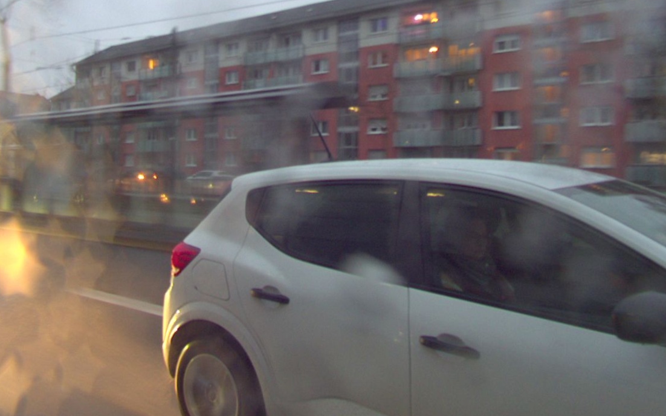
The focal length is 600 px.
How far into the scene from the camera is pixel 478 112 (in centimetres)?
4504

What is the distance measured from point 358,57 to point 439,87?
7.40m

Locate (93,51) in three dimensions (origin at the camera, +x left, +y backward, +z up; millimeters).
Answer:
(13137, -31360, 8323)

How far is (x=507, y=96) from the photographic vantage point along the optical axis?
4302 centimetres

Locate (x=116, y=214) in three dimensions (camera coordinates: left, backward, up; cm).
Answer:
(479, -1299, -16)

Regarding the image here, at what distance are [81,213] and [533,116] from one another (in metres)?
35.6

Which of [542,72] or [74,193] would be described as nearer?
[74,193]

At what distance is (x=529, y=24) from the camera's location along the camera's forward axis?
4205 cm

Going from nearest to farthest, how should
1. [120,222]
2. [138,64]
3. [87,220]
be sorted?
[120,222], [87,220], [138,64]

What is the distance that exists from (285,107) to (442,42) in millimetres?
38230

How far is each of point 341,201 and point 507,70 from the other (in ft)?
140

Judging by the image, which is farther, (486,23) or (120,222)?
(486,23)

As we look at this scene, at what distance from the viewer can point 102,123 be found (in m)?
14.9

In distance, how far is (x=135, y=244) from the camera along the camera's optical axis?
34.8ft

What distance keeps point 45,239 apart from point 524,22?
125 ft

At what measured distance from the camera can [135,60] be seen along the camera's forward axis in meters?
65.5

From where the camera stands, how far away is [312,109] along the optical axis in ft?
35.3

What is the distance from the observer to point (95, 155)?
13.7m

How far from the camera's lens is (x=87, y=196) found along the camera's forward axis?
13761 mm

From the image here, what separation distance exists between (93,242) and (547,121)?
120 feet

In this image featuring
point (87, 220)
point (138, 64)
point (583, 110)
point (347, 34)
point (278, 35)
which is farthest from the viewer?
point (138, 64)

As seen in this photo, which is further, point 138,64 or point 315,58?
point 138,64

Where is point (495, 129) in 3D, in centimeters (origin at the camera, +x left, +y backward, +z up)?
(-1129, -4364, 545)
